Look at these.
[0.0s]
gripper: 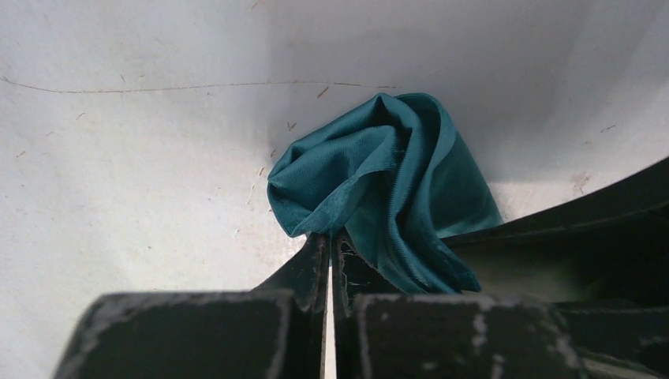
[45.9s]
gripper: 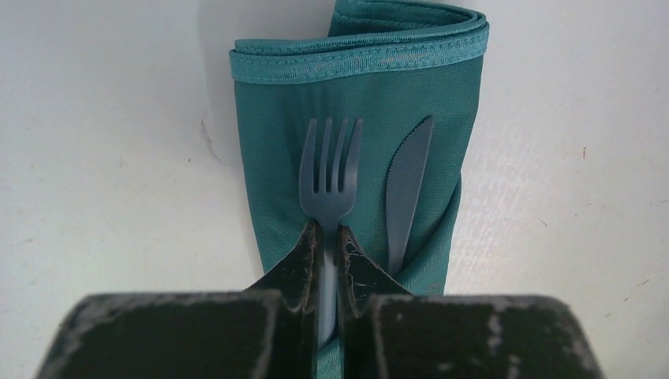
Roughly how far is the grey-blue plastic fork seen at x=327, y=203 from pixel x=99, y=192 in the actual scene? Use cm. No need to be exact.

9

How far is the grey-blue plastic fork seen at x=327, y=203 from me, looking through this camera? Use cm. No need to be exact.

14

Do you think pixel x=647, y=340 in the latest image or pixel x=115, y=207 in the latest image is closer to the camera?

pixel x=115, y=207 in the latest image

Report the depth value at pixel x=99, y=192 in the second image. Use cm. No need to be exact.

14

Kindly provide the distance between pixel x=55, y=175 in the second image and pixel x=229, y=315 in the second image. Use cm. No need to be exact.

14

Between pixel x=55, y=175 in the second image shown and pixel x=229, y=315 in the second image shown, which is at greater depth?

pixel x=55, y=175 in the second image shown

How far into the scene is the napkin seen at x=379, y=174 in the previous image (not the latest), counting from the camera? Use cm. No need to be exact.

13

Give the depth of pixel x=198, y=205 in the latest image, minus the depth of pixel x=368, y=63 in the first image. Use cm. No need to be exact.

2

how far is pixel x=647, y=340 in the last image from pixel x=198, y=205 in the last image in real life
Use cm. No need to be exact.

32

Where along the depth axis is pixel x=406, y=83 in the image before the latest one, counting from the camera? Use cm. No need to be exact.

13

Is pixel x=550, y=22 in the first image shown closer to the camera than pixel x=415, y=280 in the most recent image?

Yes

